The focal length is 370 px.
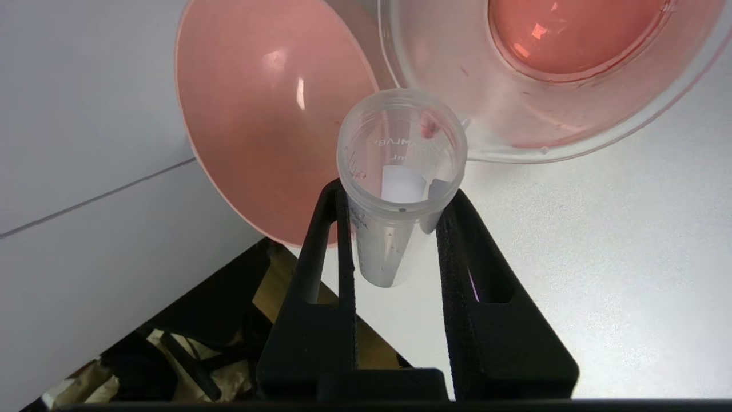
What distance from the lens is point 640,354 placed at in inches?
8.73

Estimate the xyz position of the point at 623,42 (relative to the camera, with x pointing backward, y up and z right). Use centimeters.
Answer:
(-16.0, 7.1, 11.4)

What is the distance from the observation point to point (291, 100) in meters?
0.26

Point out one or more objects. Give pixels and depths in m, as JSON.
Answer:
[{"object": "pink bowl", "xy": [263, 115], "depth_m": 0.263}, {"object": "container", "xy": [572, 137], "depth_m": 0.101}]

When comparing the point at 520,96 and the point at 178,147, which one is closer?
the point at 520,96

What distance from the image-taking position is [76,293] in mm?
388

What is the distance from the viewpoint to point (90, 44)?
9.05 inches

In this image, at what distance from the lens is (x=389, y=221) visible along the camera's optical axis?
0.345 feet

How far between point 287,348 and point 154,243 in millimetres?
447

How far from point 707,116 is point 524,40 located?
85mm

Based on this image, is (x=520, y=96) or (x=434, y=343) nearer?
(x=520, y=96)

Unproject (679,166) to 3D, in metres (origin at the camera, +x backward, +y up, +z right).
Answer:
(-0.171, 0.017, 0.149)

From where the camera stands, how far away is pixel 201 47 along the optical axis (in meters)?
0.21

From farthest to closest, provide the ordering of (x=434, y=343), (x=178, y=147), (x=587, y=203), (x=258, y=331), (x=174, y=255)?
(x=258, y=331), (x=174, y=255), (x=178, y=147), (x=434, y=343), (x=587, y=203)

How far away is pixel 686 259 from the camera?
0.19 m

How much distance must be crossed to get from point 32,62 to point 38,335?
0.32 metres

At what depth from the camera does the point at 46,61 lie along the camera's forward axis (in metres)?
0.22

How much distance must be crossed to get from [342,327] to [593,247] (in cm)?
19.1
